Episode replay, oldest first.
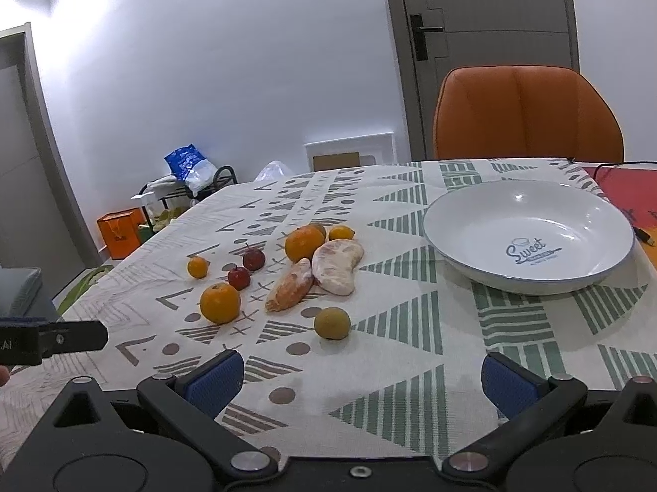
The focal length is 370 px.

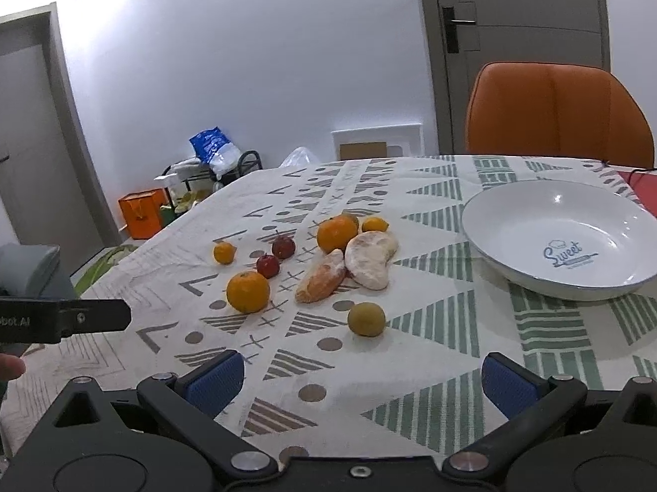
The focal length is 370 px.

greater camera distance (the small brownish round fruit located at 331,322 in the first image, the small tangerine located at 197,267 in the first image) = the small tangerine
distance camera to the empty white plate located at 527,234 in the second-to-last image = 367 millimeters
